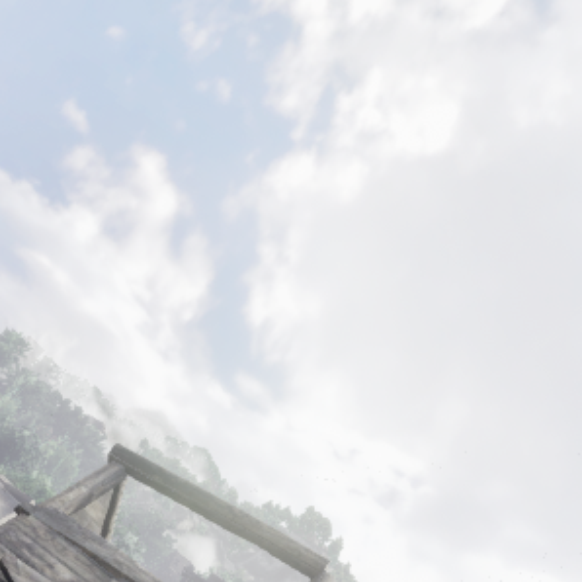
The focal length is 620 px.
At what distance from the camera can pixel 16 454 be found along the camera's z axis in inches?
2001

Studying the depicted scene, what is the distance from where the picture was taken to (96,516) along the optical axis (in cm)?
1411

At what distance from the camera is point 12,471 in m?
41.6

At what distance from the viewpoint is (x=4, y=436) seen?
50.8 m

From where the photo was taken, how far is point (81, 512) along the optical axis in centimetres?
1313

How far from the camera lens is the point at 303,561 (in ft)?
42.8

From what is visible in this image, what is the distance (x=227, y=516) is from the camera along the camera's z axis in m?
13.5

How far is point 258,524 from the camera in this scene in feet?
44.2

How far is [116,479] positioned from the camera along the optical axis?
13.7 meters
